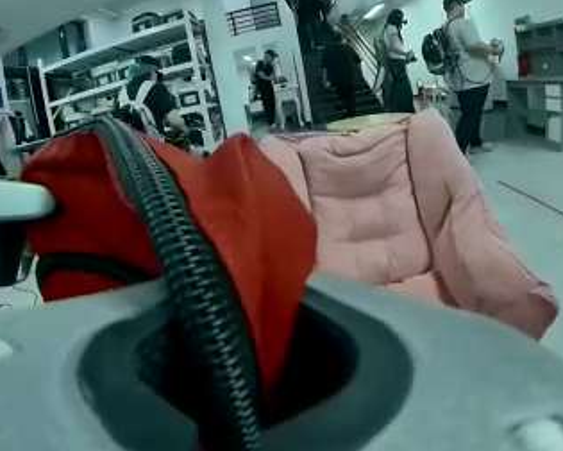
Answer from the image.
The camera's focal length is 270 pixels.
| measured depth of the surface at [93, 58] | 2.159 m |
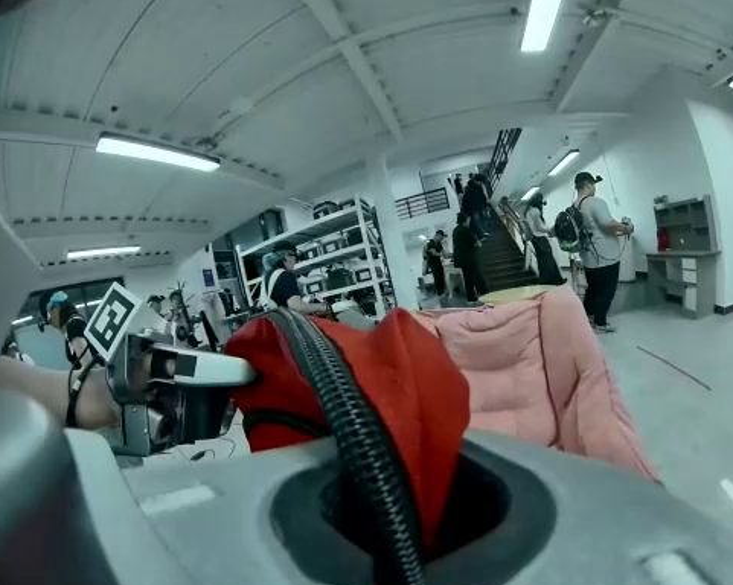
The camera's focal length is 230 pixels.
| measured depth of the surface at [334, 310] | 2.620 m |
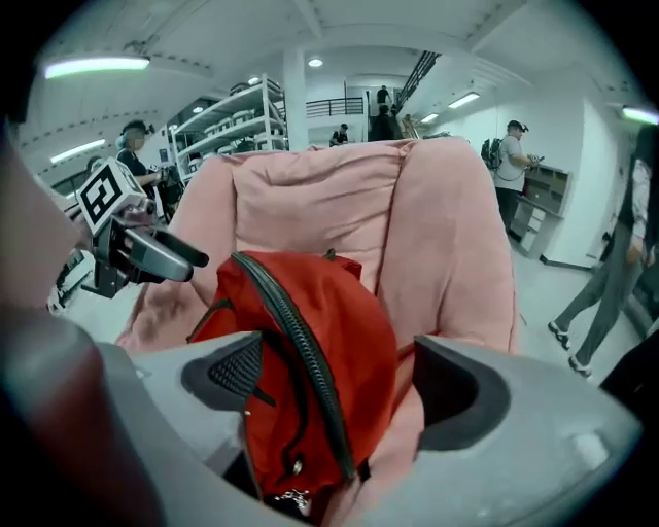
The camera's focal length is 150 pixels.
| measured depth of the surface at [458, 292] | 0.138 m |
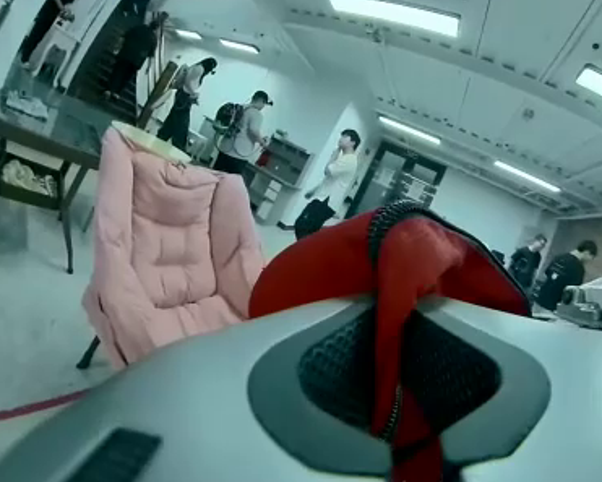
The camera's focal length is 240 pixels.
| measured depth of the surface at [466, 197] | 4.094 m |
